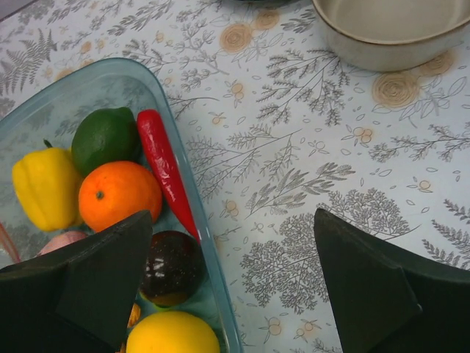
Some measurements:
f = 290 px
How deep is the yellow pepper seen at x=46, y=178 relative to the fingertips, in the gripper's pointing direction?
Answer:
10.9 cm
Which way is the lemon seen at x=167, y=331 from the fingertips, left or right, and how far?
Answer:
left 5.4 cm
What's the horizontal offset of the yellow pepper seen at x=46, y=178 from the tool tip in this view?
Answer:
left 19.4 cm
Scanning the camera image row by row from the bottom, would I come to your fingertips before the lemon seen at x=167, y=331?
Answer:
no
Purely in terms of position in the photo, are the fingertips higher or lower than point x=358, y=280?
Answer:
higher
